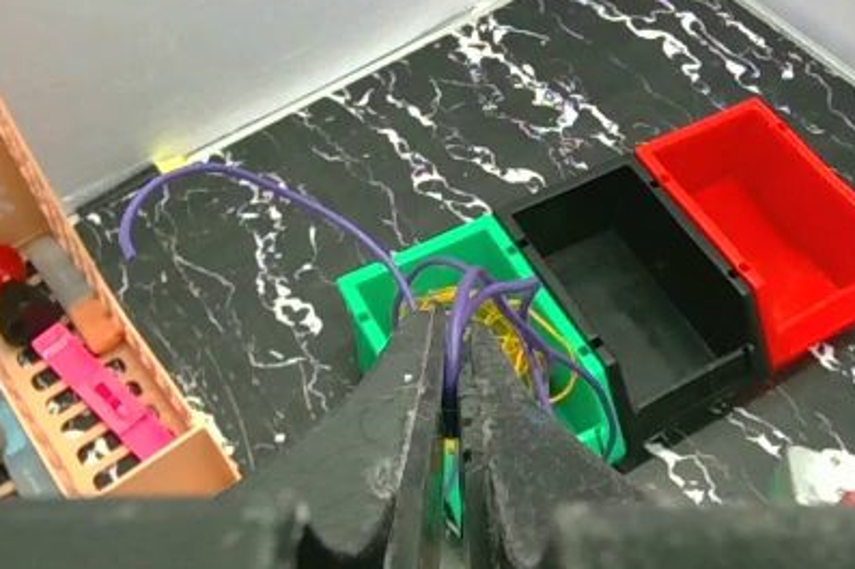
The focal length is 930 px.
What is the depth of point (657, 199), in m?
0.669
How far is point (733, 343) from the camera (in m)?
0.650
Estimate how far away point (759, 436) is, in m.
0.643
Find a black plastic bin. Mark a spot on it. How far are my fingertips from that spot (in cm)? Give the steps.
Where the fingertips would meet: at (448, 333), depth ≈ 14.9 cm
Black plastic bin: at (653, 298), depth ≈ 70.5 cm
Ahead = object depth - fingertip depth = 70.5 - 14.9 = 55.6 cm
Right of the fingertips ≈ 14.6 cm
Down from the fingertips ≈ 4.0 cm
Straight-line distance = √(ahead² + right² + down²) = √(55.6² + 14.6² + 4.0²) = 57.6 cm
